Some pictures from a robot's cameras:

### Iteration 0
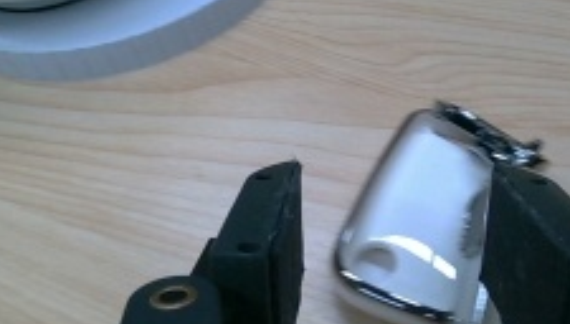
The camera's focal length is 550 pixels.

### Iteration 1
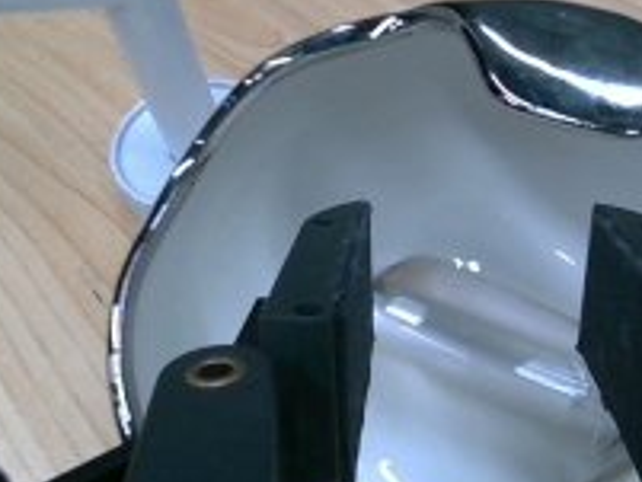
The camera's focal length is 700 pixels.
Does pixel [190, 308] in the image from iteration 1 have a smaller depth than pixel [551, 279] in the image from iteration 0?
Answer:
no

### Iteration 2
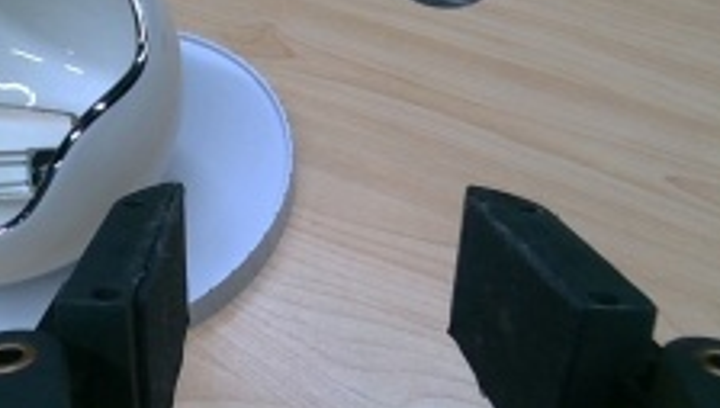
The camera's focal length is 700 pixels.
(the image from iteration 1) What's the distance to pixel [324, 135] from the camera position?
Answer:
about 5.9 inches
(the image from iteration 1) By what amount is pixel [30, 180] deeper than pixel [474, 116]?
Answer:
about 4.5 inches
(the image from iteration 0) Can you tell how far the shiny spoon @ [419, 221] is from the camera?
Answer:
about 6.1 inches
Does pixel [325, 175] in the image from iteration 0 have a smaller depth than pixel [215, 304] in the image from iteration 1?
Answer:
no
